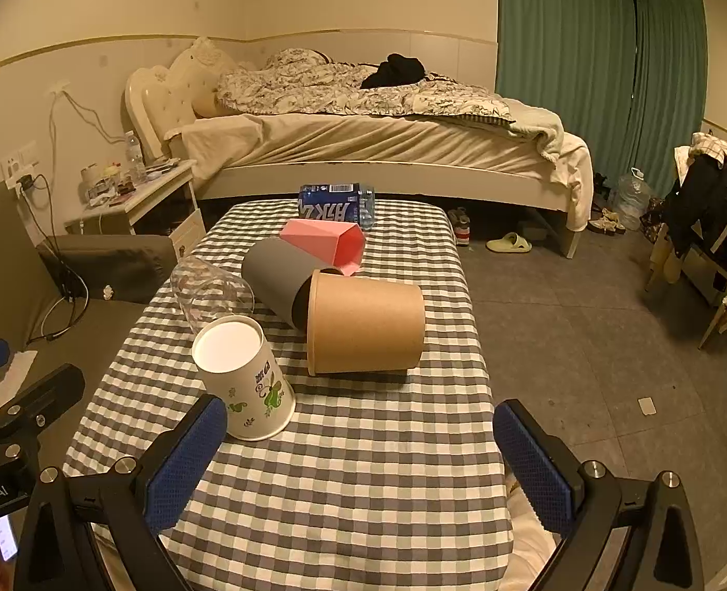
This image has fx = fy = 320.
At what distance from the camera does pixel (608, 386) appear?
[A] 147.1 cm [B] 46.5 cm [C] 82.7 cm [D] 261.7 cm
[C]

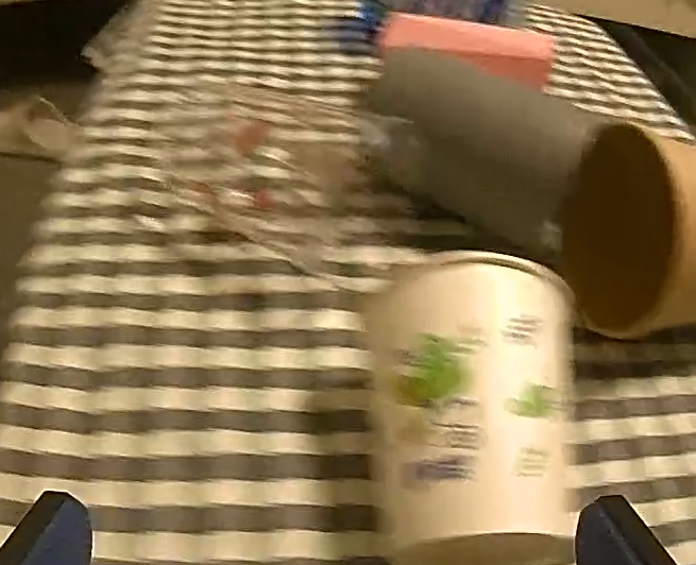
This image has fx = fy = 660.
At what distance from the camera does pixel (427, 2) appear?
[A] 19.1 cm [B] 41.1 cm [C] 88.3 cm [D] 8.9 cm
[B]

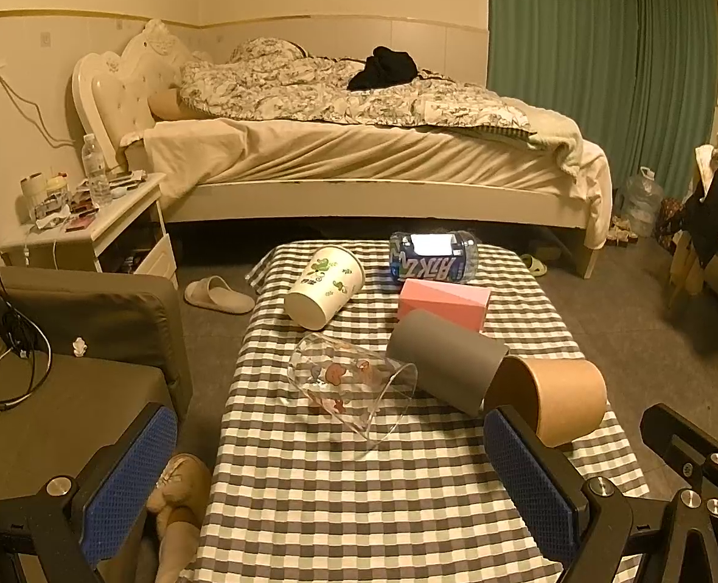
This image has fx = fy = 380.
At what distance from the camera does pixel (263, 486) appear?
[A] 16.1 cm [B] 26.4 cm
[B]

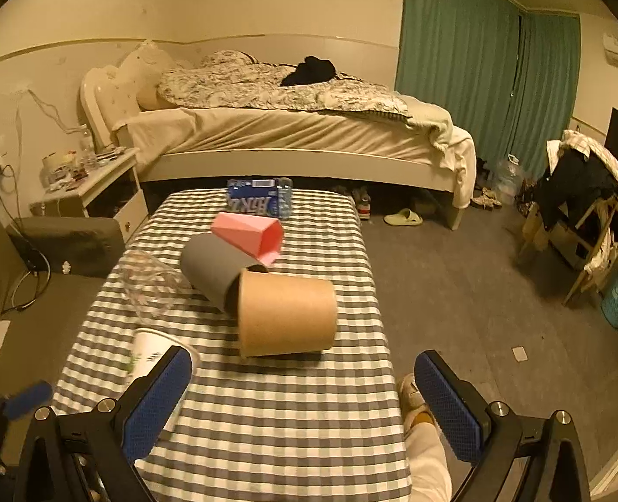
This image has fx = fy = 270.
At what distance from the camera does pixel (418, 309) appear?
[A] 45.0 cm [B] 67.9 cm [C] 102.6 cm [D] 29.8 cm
[C]

